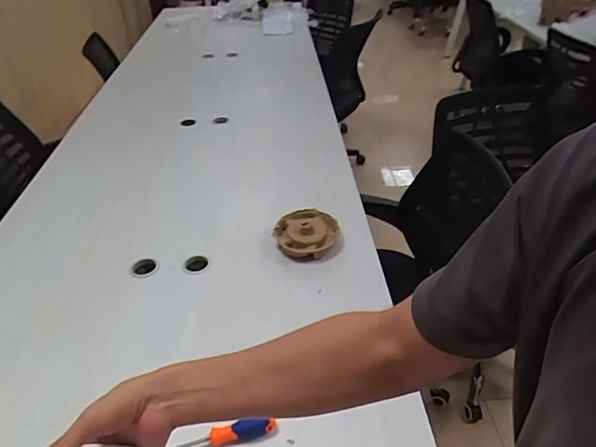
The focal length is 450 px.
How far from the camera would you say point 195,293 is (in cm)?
110.9

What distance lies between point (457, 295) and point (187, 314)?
933mm

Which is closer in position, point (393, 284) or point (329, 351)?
point (329, 351)

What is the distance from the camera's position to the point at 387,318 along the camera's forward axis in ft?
1.457

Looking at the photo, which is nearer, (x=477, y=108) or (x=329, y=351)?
(x=329, y=351)

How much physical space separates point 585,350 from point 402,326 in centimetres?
17.5

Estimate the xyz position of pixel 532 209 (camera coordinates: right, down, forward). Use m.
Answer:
(0.159, -0.010, 0.303)

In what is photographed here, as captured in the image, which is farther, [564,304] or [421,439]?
[421,439]

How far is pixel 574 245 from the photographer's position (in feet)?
0.900

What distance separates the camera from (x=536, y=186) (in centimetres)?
30.5

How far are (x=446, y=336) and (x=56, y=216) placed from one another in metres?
1.629

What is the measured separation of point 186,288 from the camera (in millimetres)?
1117

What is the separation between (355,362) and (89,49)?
188.9 cm

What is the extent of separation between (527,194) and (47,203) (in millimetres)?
1718

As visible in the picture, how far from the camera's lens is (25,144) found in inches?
58.53

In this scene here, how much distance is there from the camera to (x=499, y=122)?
1.379m

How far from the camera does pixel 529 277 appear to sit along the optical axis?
31.0cm

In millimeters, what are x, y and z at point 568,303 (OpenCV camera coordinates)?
(171, 51, 282)

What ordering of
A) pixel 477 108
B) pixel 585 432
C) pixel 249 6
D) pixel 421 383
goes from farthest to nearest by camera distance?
pixel 249 6 > pixel 477 108 > pixel 421 383 > pixel 585 432

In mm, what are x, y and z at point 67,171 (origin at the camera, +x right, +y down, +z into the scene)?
(-848, -193, 1657)

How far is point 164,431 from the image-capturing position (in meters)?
0.448

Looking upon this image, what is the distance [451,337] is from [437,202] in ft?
3.323

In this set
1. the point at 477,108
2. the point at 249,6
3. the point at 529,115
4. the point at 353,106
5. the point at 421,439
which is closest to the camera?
the point at 421,439
